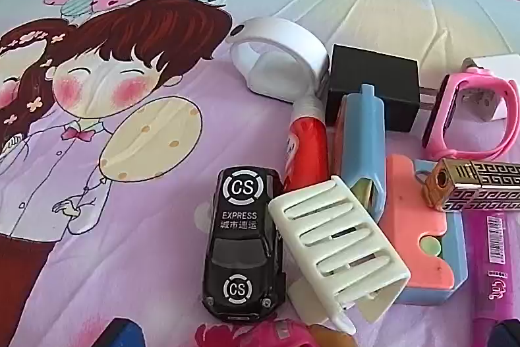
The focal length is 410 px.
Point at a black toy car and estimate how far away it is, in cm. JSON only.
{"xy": [244, 243], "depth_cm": 15.9}
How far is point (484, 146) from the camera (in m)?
0.22
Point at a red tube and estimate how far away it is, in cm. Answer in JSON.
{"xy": [308, 149], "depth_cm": 18.7}
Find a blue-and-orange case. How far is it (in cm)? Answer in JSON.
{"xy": [424, 241], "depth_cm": 17.0}
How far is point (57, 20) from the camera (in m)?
0.29
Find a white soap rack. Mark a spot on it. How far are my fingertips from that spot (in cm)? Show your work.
Where the fingertips would meet: pixel (313, 312), depth ≈ 13.1 cm
White soap rack: pixel (338, 247), depth ≈ 13.5 cm
Ahead = object depth − fingertip depth = 13.5 − 13.1 = 0.4 cm
Right of the fingertips ≈ 0.8 cm
Down from the fingertips ≈ -2.1 cm
Straight-line distance = √(ahead² + right² + down²) = √(0.4² + 0.8² + (-2.1)²) = 2.3 cm
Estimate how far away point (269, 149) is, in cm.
21.6
